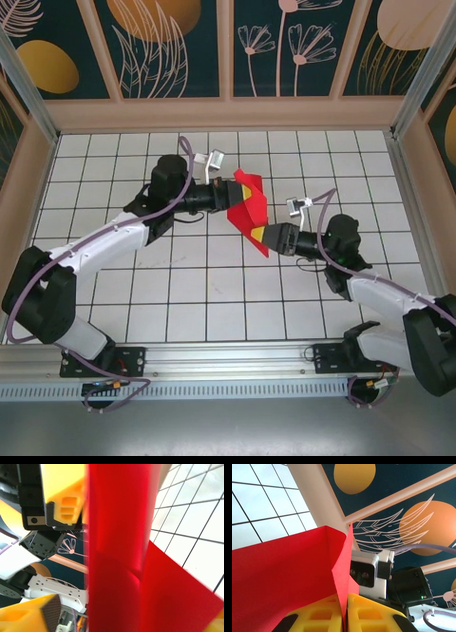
depth to the point at x=44, y=482	0.087 m
depth to the point at x=19, y=543	0.262 m
depth to the point at x=82, y=572	0.789 m
depth to the point at x=64, y=487	0.084 m
depth to the point at x=107, y=514	0.061 m
depth to the point at x=34, y=485	0.134 m
